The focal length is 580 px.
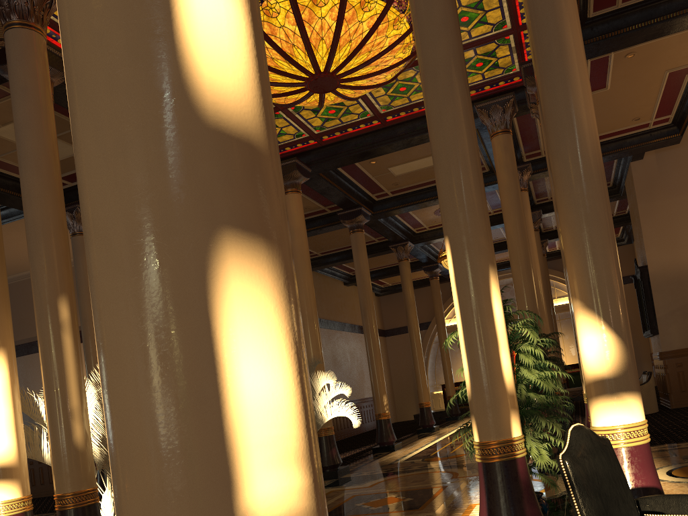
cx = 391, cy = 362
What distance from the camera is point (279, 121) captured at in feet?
32.4

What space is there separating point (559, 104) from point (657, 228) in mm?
11009

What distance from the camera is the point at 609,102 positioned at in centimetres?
1114

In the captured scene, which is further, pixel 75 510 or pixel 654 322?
pixel 654 322

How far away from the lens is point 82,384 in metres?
5.51

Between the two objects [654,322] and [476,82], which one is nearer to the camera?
[476,82]

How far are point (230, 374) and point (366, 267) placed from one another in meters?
13.4

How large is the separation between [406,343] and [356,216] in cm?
1353

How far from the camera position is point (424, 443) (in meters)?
14.4

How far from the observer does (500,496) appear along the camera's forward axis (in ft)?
13.4

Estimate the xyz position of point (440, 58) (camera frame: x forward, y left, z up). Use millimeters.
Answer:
(4254, -336, 2209)

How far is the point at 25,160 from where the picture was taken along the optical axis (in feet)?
17.9

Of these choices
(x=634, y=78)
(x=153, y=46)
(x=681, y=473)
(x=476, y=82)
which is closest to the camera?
(x=153, y=46)

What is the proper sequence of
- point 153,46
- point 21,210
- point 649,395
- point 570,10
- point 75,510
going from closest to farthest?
point 153,46 → point 570,10 → point 75,510 → point 21,210 → point 649,395

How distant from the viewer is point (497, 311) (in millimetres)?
4185

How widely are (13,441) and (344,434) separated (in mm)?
15598

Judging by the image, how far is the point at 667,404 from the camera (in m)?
14.0

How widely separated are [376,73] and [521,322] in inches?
199

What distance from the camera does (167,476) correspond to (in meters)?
0.86

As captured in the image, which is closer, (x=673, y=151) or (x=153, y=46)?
(x=153, y=46)

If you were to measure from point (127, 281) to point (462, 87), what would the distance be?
3.98 meters

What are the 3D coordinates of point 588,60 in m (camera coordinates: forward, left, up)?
(9.42, -3.14, 4.86)

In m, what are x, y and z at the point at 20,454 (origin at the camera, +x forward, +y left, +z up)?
(5.70, 3.59, -0.90)
